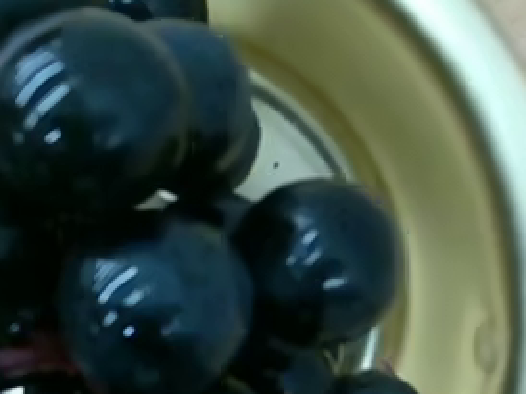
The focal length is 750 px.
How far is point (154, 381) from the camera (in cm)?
8.1
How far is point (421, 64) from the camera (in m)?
0.120
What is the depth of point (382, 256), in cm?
9.4
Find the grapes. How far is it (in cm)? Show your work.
Pixel: (112, 296)
Edge pixels: (128, 241), (193, 393)
Size in pixels = √((193 − 128)² + (393 − 241)²) = 165 px
True size ≈ 1.8 cm
Distance from the camera = focal length × true size ÷ size in pixels = 750 × 1.8 ÷ 165 = 8.2 cm
